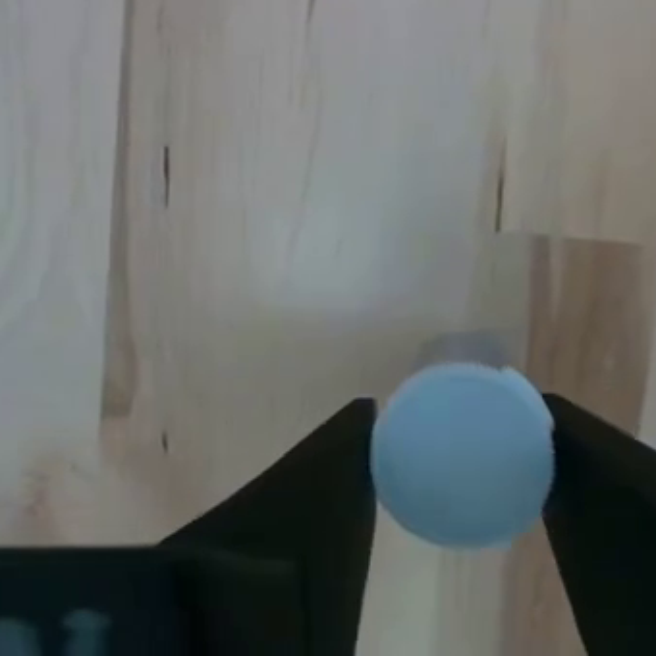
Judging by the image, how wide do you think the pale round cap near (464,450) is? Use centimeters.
2.5 cm
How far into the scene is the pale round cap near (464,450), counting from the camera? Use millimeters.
86 mm
